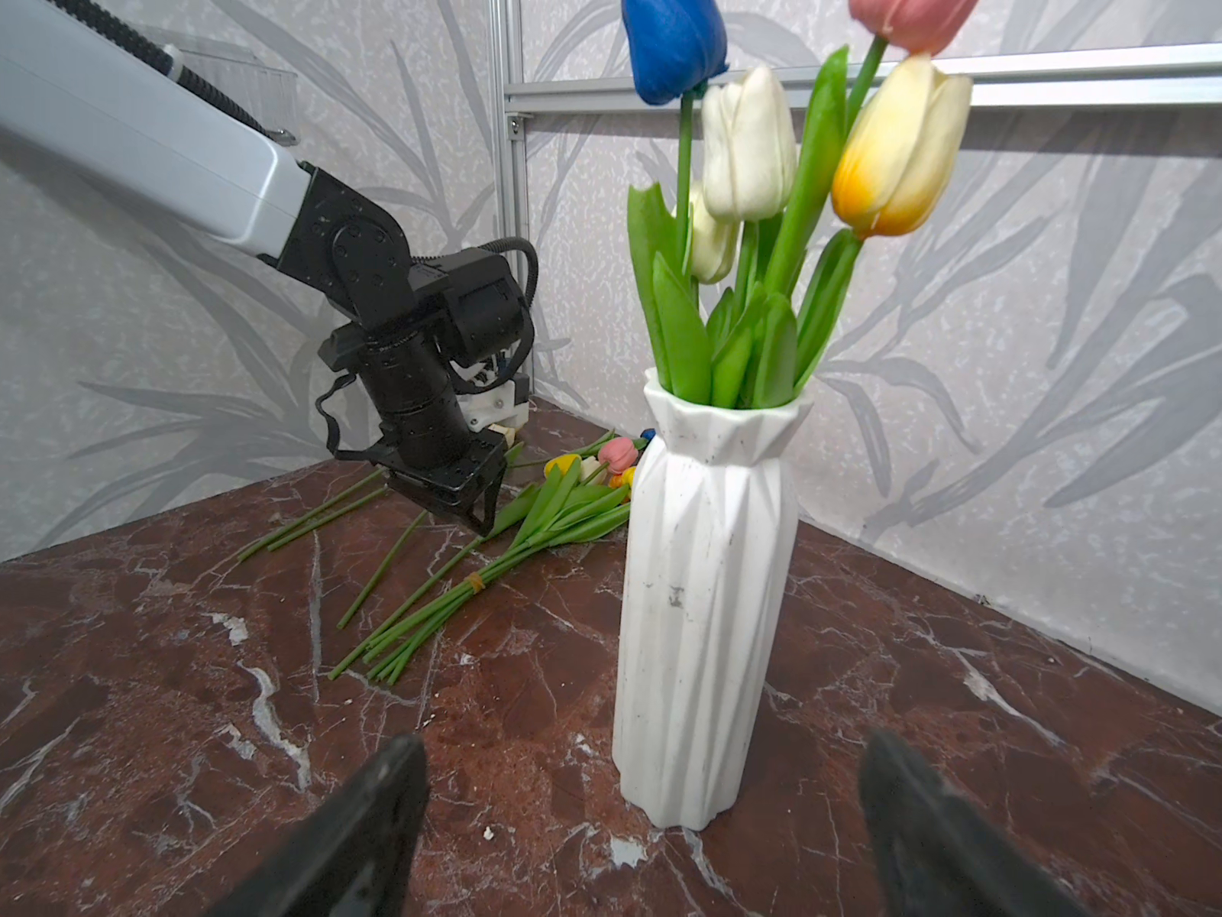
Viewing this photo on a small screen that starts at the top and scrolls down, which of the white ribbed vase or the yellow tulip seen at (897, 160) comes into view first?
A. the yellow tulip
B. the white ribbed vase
A.
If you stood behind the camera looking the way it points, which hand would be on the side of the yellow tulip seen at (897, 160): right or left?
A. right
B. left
A.
